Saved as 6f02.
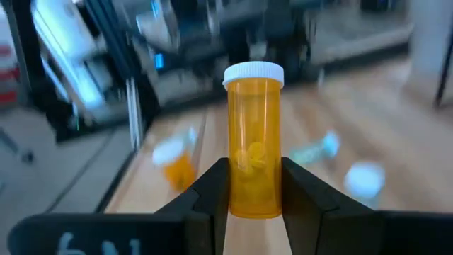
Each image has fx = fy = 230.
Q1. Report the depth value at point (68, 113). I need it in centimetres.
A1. 58.3 centimeters

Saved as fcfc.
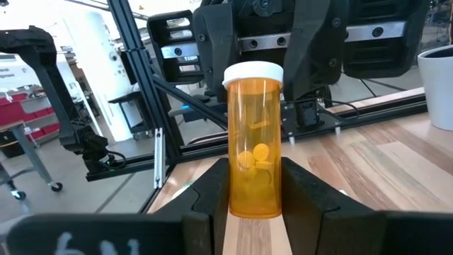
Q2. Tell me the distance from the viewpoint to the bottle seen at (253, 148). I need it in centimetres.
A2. 9.3 centimeters

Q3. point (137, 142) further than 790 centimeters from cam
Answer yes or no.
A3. no

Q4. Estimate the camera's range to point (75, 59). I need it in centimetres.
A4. 394.2 centimeters

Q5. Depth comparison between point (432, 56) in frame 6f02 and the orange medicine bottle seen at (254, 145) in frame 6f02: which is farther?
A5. point (432, 56) in frame 6f02

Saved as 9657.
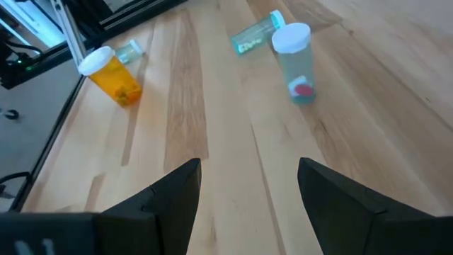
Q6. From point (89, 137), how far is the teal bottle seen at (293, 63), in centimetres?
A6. 26.7 centimeters

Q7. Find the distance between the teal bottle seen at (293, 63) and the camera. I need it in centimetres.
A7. 16.8 centimeters

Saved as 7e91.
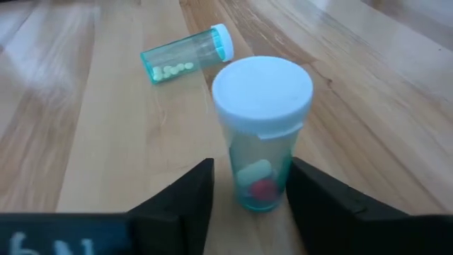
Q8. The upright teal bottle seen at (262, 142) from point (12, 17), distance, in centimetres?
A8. 28.3 centimeters

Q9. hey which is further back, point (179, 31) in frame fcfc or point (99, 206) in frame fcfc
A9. point (99, 206) in frame fcfc

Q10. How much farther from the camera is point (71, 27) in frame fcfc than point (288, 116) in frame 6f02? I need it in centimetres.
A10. 317.1 centimeters

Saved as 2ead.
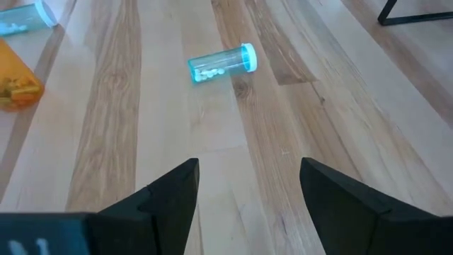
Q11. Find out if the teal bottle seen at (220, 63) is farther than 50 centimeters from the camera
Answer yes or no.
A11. no

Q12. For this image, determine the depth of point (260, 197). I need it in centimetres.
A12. 16.1 centimeters

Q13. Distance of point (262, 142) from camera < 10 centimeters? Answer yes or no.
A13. no

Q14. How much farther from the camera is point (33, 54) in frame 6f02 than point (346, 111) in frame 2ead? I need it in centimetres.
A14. 33.2 centimeters

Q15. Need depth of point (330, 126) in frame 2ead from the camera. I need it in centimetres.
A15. 19.6 centimeters

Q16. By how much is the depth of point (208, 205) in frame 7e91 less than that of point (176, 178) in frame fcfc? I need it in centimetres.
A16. 45.5 centimeters

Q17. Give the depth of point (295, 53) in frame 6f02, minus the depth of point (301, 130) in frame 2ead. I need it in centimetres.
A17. 33.0 centimeters

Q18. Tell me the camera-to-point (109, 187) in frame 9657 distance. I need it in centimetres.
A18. 22.6 centimeters

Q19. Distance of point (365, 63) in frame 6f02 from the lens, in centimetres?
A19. 51.8 centimeters

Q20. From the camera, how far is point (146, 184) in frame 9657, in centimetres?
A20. 21.0 centimeters

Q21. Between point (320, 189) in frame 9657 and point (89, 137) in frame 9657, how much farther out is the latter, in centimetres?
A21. 21.0 centimeters

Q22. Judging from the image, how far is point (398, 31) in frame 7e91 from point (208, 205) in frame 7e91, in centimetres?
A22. 16.1 centimeters

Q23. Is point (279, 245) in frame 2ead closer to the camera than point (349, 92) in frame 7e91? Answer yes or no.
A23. no

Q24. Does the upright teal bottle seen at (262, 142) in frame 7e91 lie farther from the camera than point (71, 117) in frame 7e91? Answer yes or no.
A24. no

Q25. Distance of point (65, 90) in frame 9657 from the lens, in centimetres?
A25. 42.2 centimeters

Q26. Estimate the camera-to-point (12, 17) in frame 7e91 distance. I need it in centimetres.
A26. 21.4 centimeters

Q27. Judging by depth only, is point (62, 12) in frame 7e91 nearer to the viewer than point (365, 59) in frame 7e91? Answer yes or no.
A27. no

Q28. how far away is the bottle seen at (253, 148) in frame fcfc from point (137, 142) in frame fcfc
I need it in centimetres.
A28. 407.3 centimeters

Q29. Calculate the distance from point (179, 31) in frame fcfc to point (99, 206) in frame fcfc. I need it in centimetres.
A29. 251.6 centimeters

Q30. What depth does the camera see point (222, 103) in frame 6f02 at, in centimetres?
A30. 55.4 centimeters

